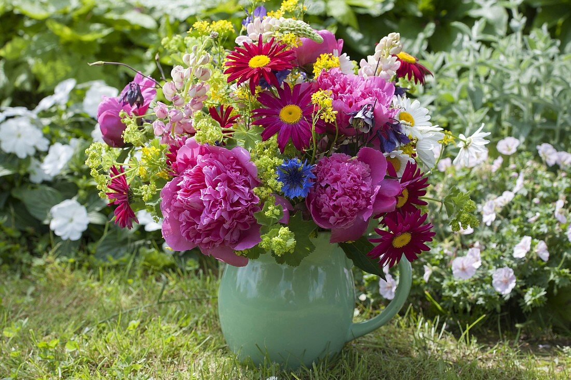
<question>How big is the mint green ceramic pitcher along its longest side?
A) 0.432 m B) 0.779 m C) 0.240 m</question>
<answer>C</answer>
<question>Does a 0.025 m opening suffice to grasp the white flower at (472, 149) across its width?
A) Yes B) No</question>
<answer>B</answer>
<question>Hey, how wide's the crimson daisy flower at (258, 63)?
A) 0.027 m B) 0.131 m C) 0.046 m D) 0.077 m</question>
<answer>D</answer>
<question>How far apart, point to point, are the pink peony at (212, 202) and the crimson daisy flower at (258, 63)?
A) 0.159 m B) 0.247 m</question>
<answer>A</answer>
<question>Give the depth of the mint green ceramic pitcher relative to the camera.
A) 1.094 m B) 2.363 m</question>
<answer>A</answer>
<question>How broad is the pink peony at (212, 202)?
A) 0.244 m B) 0.063 m C) 0.124 m</question>
<answer>C</answer>
<question>Report the depth value at the pink peony at (212, 202).
A) 0.942 m B) 1.359 m</question>
<answer>A</answer>
